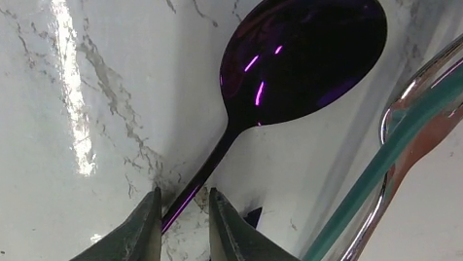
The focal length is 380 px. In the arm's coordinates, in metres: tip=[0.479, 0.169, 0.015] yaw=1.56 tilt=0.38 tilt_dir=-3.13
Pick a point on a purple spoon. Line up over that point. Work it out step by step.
Purple spoon: pixel (313, 38)
Where the gripper would land: (184, 198)
Offset right in the image ≈ 0.038 m
Offset up in the image ≈ 0.063 m
Image right, in the arm's axes = (cos(yaw), sin(yaw)) = (cos(1.56), sin(1.56)) = (0.011, 1.000)
Image up, in the arm's axes = (-sin(yaw), cos(yaw)) = (-1.000, 0.011)
Move = offset right · image right + offset up · image up = 0.038 · (0.011, 1.000) + 0.063 · (-1.000, 0.011) = (-0.063, 0.039) m
New position = tip + move = (0.479, 0.169) + (-0.063, 0.039) = (0.416, 0.208) m
Distance to move = √((-0.063)² + 0.039²) = 0.074 m
Already lined up (within 0.02 m)? 0.074 ≥ 0.02, so no
